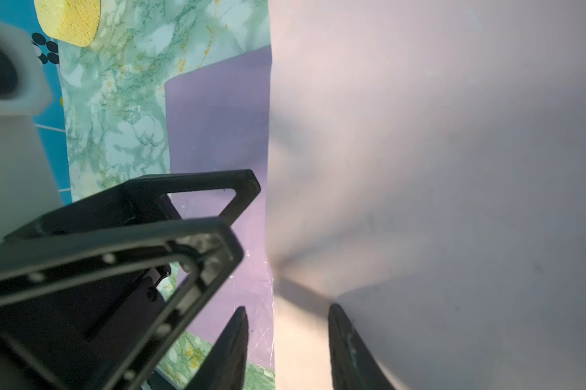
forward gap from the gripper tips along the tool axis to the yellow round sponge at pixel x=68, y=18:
10.7 inches.
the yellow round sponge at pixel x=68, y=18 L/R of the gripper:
Left.
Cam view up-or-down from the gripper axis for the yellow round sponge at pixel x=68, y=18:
Up.
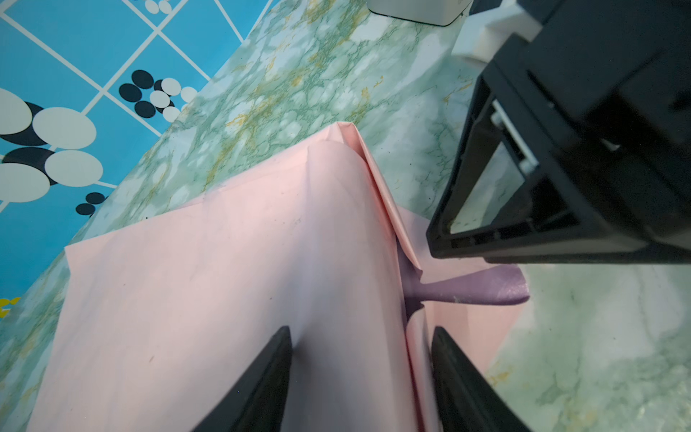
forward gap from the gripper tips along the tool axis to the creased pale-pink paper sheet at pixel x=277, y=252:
1.7 inches.
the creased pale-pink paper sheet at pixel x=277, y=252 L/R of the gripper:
Left.
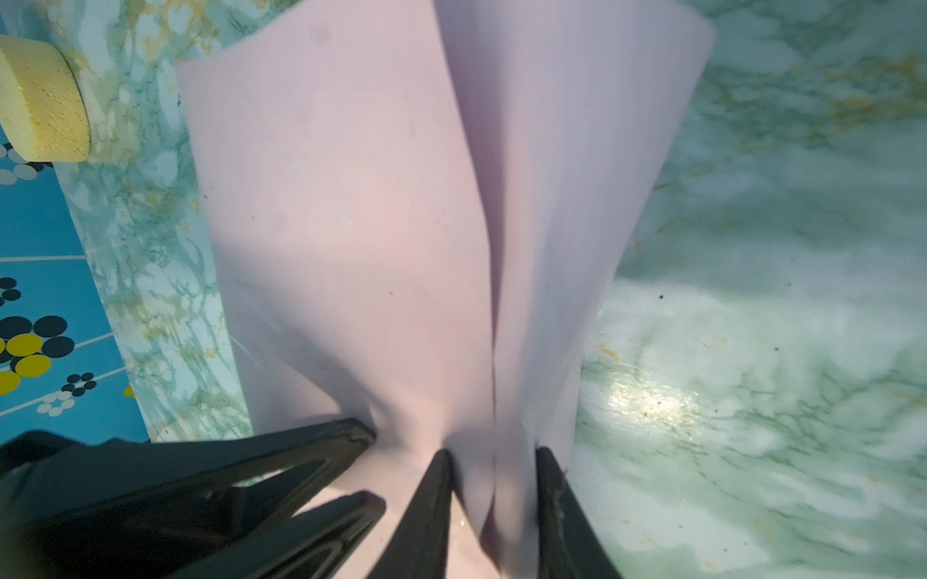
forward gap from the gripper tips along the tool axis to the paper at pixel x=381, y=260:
0.5 inches.
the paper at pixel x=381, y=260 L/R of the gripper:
Left.
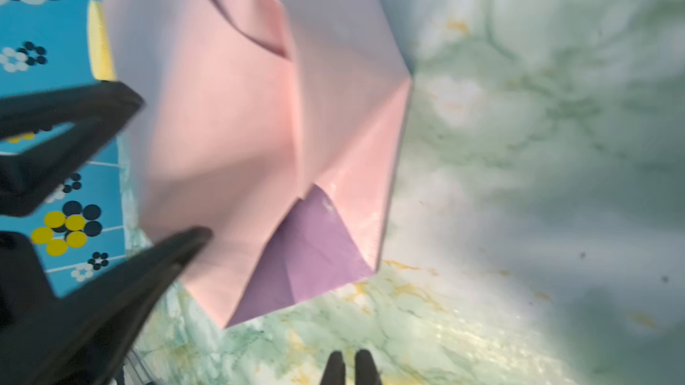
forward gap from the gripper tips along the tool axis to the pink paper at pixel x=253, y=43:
1.0 inches.
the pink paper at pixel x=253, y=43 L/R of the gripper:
Left.
